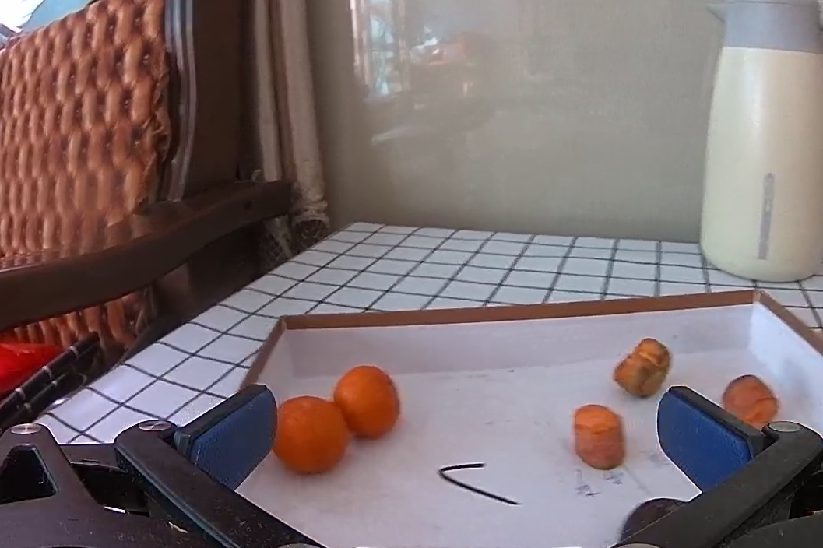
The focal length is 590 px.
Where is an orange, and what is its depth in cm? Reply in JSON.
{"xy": [367, 399], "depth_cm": 30.5}
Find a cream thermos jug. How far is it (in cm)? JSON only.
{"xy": [770, 128], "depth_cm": 46.3}
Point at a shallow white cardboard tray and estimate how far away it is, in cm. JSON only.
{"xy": [493, 385], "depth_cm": 36.4}
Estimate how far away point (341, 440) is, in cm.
28.5
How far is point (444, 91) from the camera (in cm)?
70.0
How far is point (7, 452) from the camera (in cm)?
6.9
